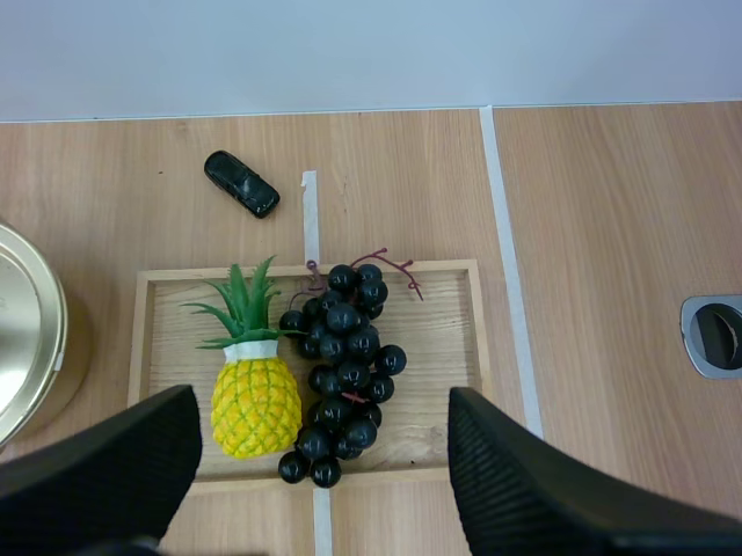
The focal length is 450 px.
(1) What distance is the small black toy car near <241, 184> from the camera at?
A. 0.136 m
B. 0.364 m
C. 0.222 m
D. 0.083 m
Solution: B.
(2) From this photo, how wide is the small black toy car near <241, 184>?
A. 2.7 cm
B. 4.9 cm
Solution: A.
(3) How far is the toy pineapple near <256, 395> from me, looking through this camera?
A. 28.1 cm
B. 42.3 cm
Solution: A.
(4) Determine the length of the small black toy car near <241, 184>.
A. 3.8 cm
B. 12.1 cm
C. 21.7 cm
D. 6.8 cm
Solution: D.
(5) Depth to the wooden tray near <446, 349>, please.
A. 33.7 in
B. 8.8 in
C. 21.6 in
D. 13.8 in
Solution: D.
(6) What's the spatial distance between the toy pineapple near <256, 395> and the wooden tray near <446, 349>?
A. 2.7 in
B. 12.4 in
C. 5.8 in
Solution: C.
